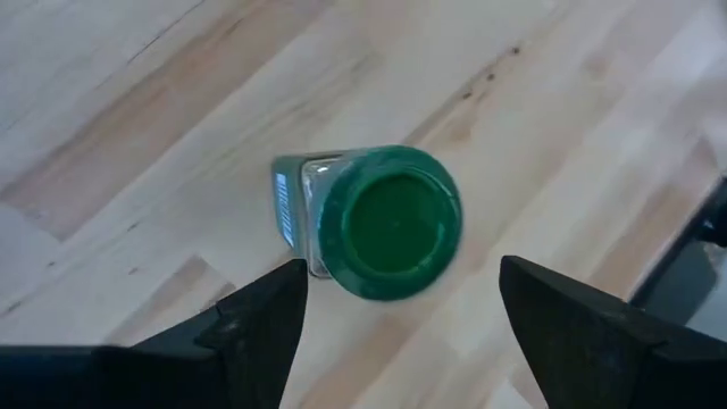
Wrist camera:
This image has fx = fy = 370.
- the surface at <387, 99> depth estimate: 0.21 metres
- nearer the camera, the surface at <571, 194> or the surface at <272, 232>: The surface at <272, 232>
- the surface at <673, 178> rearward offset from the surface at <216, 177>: 0.12 metres
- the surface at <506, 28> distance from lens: 0.23 metres
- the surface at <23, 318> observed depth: 0.16 metres
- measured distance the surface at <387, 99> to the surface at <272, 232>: 0.10 metres
